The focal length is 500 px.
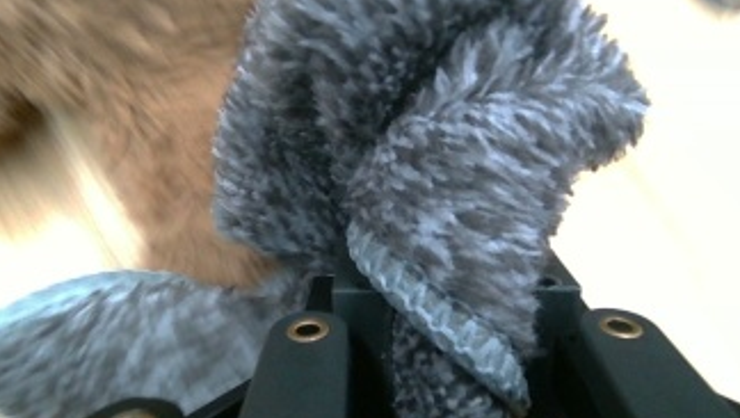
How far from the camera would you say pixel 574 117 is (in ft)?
0.248

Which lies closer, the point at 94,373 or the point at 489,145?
the point at 489,145

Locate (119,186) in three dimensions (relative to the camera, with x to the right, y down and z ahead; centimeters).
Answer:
(-8.7, -0.8, 17.6)

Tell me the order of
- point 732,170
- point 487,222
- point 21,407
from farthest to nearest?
point 732,170, point 21,407, point 487,222

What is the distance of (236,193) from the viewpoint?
0.097 meters

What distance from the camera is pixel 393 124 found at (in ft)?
0.264

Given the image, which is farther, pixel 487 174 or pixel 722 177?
pixel 722 177

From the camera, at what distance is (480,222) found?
73 mm

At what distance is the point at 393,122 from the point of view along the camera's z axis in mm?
81

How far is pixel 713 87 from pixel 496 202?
0.252 metres

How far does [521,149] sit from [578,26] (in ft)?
0.076

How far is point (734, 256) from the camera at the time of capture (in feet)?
0.724

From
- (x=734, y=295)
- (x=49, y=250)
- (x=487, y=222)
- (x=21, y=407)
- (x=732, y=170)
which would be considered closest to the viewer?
(x=487, y=222)

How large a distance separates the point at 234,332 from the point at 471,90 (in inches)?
2.71

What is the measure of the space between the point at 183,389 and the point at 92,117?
0.127 meters

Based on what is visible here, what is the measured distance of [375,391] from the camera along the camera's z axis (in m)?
0.076

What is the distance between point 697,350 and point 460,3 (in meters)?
0.198

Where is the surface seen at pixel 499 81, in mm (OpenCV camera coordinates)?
(20, -20, 76)

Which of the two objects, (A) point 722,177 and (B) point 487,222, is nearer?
(B) point 487,222

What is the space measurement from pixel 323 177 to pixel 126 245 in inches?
4.28

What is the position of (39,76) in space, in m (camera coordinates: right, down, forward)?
(-0.116, -0.047, 0.179)

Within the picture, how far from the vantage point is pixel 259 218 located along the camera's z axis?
0.316 ft

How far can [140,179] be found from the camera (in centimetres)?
17.7
